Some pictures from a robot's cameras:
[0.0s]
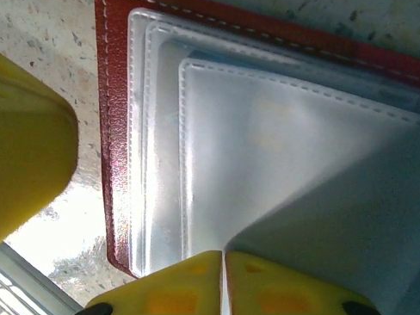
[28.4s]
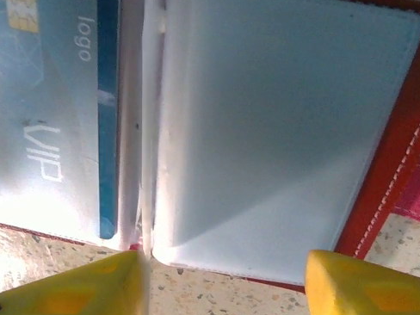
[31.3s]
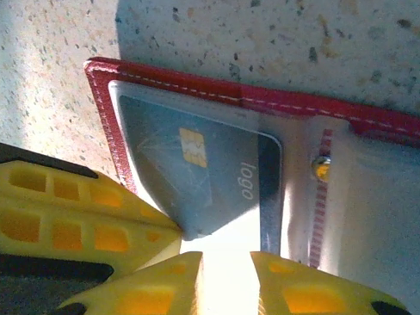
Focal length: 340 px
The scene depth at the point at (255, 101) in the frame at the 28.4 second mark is 9 cm.
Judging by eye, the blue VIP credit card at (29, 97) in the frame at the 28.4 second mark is 10 cm from the camera.
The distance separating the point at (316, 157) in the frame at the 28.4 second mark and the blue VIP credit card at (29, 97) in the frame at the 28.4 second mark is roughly 9 cm.
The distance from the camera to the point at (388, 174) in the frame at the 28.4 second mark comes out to 10 cm.
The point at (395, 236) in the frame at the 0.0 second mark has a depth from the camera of 6 cm.
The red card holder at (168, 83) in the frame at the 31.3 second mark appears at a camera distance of 9 cm.
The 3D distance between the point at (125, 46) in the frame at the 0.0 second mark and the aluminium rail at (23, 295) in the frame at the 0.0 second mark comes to 21 cm.
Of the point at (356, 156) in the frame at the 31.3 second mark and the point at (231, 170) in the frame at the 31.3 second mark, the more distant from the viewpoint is the point at (231, 170) in the frame at the 31.3 second mark.
